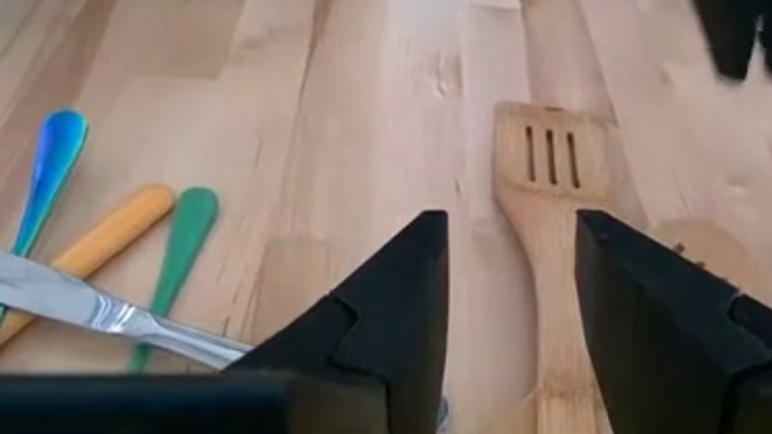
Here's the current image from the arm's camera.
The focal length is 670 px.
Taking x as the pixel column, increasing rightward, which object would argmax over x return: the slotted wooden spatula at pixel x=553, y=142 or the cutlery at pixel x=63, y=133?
the slotted wooden spatula
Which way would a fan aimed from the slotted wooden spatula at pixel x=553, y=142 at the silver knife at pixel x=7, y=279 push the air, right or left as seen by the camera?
left
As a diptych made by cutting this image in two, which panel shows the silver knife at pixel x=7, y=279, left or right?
left
